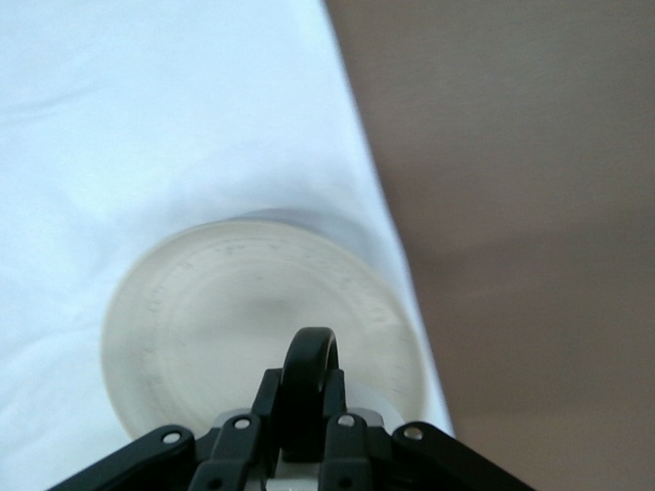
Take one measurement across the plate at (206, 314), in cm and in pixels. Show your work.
Physical size ~ 21.4 cm
Edge pixels: (103, 335), (404, 314)
Apparent size = sqrt((404 - 103)**2 + (335 - 314)**2) = 302 px
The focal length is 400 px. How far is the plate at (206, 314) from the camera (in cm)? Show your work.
Depth = focal length * physical size / apparent size = 400 * 21.4 / 302 = 28.3 cm
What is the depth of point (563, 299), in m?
0.25
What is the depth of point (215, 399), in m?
0.29
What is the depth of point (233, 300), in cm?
27.0
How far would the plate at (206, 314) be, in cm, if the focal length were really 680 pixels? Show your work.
Depth = focal length * physical size / apparent size = 680 * 21.4 / 302 = 48.2 cm
